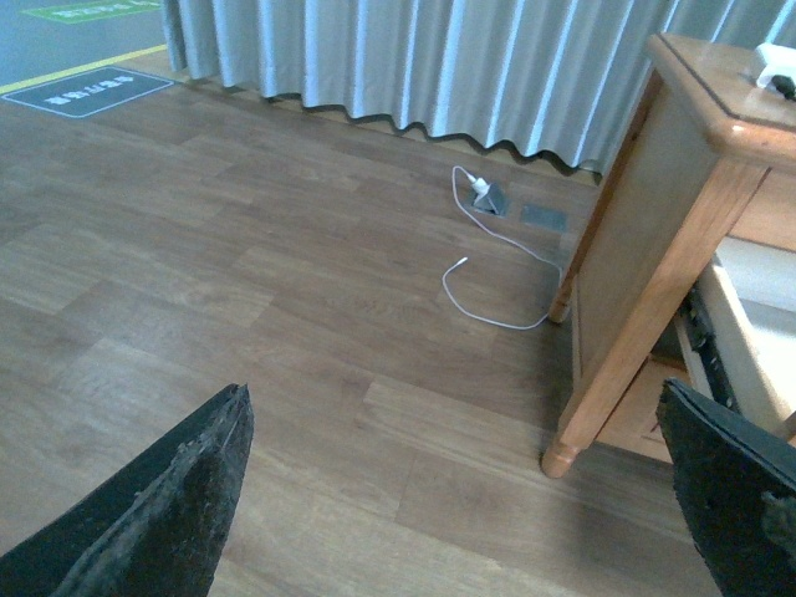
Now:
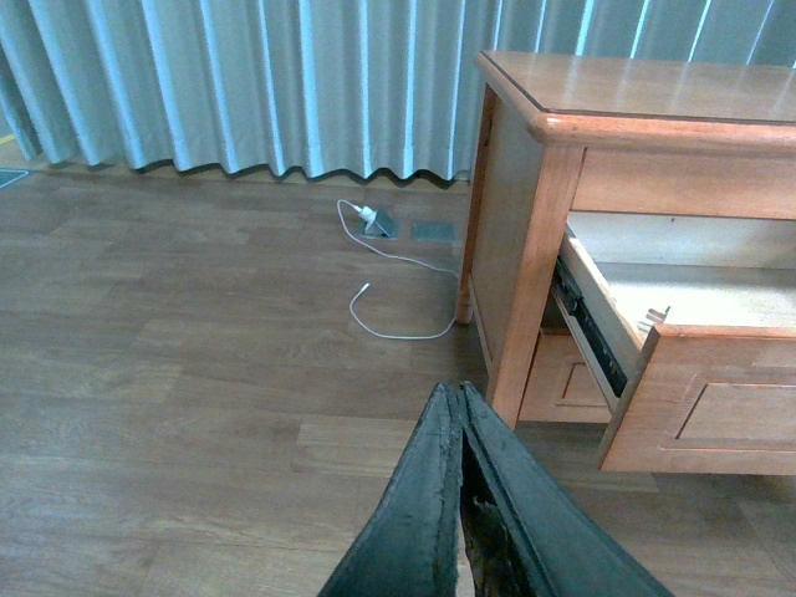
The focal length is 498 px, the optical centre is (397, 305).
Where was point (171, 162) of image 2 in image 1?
[299, 96]
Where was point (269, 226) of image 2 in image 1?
[380, 179]
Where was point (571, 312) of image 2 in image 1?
[695, 348]
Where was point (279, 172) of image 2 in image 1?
[401, 125]
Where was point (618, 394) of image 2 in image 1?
hidden
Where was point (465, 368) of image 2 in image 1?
[548, 369]
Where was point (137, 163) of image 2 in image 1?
[268, 92]
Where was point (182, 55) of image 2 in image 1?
out of view
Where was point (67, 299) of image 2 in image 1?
[184, 209]
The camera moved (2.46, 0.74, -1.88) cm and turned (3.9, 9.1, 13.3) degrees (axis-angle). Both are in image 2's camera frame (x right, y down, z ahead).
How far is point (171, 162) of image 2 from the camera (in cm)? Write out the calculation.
Same point in image 1: (299, 96)
Lens distortion: small
Corrected for the turn = (299, 96) rotated by (-3.9, -9.1, -13.3) degrees = (174, 163)
Disparity in x = 174 - 171 = 3 px, too small to triangulate
Depth by eye ≈ 171.8 cm
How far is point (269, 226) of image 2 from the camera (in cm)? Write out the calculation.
Same point in image 1: (380, 179)
Lens distortion: small
Corrected for the turn = (380, 179) rotated by (-3.9, -9.1, -13.3) degrees = (276, 228)
Disparity in x = 276 - 269 = 7 px, too small to triangulate
Depth by eye ≈ 139.5 cm
